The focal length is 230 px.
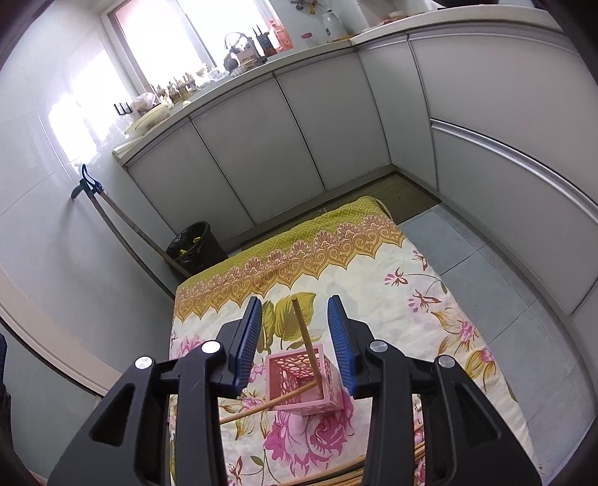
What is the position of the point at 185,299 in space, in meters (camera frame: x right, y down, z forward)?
(-0.305, 0.145, 0.582)

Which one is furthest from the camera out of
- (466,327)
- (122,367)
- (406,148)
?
(406,148)

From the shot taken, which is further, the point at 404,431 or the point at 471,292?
the point at 471,292

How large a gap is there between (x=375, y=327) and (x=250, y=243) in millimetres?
965

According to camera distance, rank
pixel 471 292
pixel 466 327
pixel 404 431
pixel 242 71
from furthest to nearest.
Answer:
1. pixel 242 71
2. pixel 471 292
3. pixel 466 327
4. pixel 404 431

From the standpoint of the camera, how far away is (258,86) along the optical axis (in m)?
0.791

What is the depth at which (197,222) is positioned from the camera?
1.102m

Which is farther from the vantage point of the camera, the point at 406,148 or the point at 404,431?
the point at 406,148

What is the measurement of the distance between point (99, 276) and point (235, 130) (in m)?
0.788

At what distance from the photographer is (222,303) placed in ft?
1.688

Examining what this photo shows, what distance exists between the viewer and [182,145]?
0.867 m

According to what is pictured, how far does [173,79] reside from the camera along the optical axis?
3.541ft

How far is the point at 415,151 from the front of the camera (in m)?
0.840

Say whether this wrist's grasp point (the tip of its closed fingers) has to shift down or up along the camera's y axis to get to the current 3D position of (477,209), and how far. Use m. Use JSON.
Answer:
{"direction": "up", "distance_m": 0.168}

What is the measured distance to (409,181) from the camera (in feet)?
3.593

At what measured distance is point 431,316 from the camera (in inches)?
12.18

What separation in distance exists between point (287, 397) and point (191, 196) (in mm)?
1019

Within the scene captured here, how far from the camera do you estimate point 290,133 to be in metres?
0.948

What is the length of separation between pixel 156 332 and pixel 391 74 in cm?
131.6

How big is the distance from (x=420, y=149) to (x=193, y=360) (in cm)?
102.1

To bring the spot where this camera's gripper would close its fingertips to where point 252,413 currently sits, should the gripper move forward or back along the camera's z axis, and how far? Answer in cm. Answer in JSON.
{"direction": "forward", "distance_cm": 7.3}

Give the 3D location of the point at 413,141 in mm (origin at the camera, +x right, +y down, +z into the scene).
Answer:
(506, -448, 811)

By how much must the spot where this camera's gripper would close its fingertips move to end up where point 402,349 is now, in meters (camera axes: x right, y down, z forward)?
(0.162, 0.118, 0.168)

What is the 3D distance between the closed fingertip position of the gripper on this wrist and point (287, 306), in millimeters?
329

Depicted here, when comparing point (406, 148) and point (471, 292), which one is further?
point (406, 148)

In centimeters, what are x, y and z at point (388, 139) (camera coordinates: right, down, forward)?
(47.7, -55.1, 101.6)

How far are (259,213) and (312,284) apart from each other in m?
0.772
